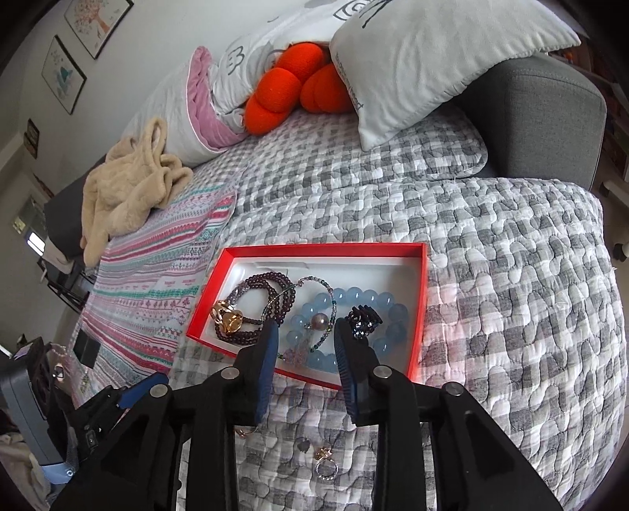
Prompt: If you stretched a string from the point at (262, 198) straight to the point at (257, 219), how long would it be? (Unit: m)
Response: 0.079 m

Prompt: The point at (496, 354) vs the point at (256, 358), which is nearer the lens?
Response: the point at (256, 358)

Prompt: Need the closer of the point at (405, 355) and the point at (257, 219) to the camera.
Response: the point at (405, 355)

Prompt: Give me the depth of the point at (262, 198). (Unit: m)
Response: 0.405 m

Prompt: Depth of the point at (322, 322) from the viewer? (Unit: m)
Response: 0.154 m

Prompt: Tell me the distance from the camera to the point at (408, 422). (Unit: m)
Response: 0.053 m

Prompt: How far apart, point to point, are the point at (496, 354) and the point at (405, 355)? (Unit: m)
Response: 0.080 m

